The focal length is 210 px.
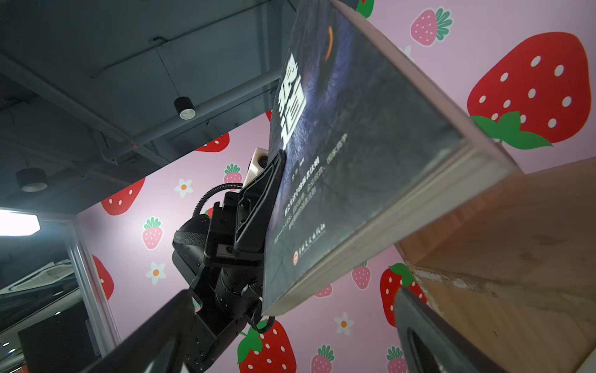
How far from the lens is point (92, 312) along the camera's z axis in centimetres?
61.4

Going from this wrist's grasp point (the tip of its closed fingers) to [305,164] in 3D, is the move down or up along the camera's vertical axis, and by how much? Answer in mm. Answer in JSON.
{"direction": "up", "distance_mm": 60}

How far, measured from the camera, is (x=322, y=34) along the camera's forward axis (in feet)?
0.43

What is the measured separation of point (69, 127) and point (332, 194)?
10.018 feet

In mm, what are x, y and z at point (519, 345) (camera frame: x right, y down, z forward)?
(242, 164, 224)

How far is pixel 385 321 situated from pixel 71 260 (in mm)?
1000

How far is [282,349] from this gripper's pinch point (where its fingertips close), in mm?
695

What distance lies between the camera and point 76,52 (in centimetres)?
187.0

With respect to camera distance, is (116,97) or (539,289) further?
(116,97)

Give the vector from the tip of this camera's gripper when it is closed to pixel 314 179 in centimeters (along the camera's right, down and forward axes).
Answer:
(1.1, -5.2, 1.1)

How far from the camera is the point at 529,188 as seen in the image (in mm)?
232

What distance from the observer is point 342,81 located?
9.5 cm

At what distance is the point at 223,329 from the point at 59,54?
9.105 feet

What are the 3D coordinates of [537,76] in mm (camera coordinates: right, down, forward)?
(404, -165, 347)

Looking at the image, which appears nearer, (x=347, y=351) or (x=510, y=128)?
(x=510, y=128)

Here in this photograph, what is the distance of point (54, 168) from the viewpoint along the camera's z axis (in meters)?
2.08

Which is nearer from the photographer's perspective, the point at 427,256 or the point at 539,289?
the point at 539,289

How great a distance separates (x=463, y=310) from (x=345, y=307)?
515mm

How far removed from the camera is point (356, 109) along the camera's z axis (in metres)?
0.08

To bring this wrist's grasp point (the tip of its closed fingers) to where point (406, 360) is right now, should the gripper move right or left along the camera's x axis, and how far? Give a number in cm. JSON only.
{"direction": "right", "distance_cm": 4.7}

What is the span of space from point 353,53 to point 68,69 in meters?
2.92

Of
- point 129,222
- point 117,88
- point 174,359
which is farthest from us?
point 117,88

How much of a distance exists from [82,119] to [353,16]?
3.00 meters

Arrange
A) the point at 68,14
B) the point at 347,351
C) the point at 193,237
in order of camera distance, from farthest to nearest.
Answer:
the point at 68,14 > the point at 347,351 > the point at 193,237

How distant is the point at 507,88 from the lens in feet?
1.28

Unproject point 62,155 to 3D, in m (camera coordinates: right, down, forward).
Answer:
(-2.285, -0.242, 2.050)

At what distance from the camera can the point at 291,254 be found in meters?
0.12
